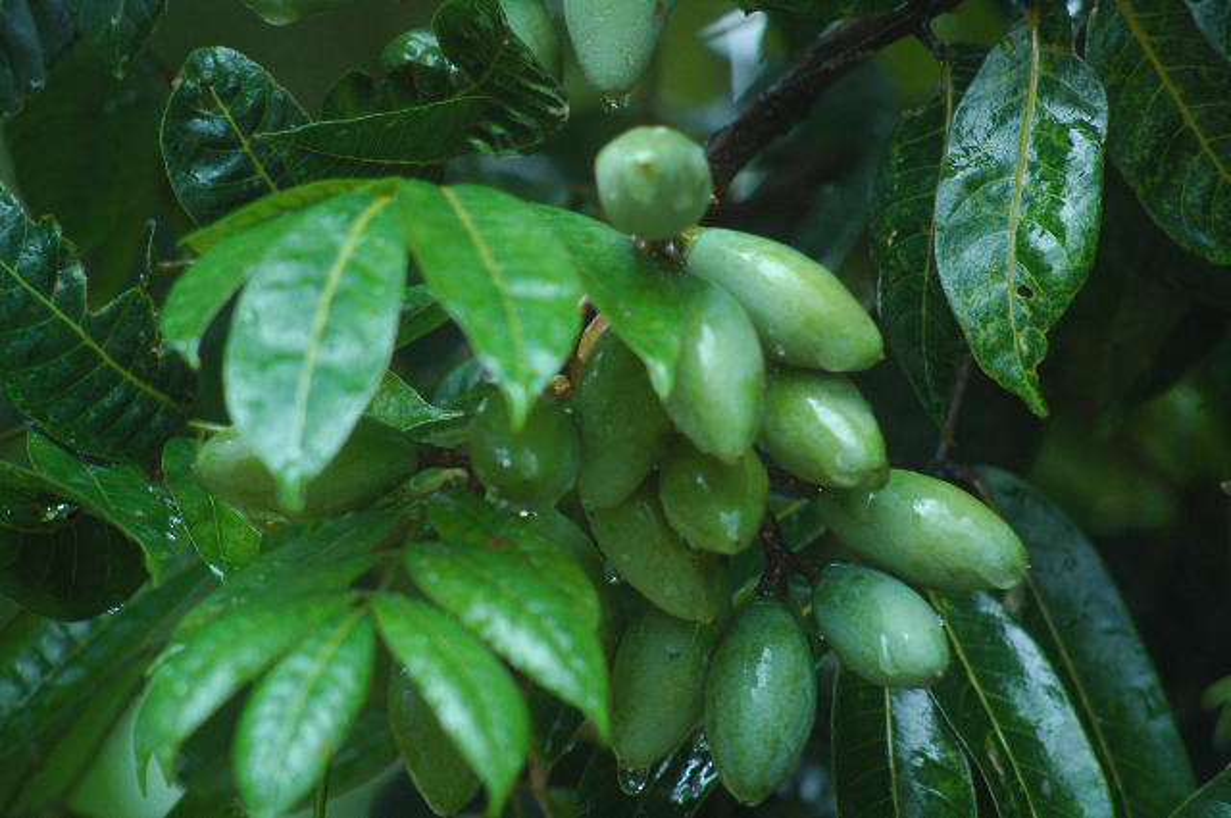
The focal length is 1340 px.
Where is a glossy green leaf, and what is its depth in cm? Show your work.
Pixel: (916, 241)
Opposite edges: (931, 418), (947, 49)
Apparent span = √((947 − 931)² + (418 − 49)²) = 369 px
True span ≈ 6.8 cm
Distance = focal length × true span ÷ apparent span = 1340 × 6.8 ÷ 369 = 24.7 cm
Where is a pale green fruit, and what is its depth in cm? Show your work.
Pixel: (928, 534)
Opposite edges: (820, 499), (1026, 564)
Apparent span = √((1026 − 820)² + (564 − 499)²) = 216 px
True span ≈ 3.3 cm
Distance = focal length × true span ÷ apparent span = 1340 × 3.3 ÷ 216 = 20.5 cm
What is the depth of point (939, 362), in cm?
24.1
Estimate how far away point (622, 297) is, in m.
0.177
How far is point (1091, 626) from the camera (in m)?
0.310
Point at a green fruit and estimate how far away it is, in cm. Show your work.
Pixel: (326, 489)
Opposite edges: (199, 482), (416, 464)
Apparent span = √((416 − 199)² + (482 − 464)²) = 218 px
True span ≈ 3.3 cm
Distance = focal length × true span ÷ apparent span = 1340 × 3.3 ÷ 218 = 20.3 cm
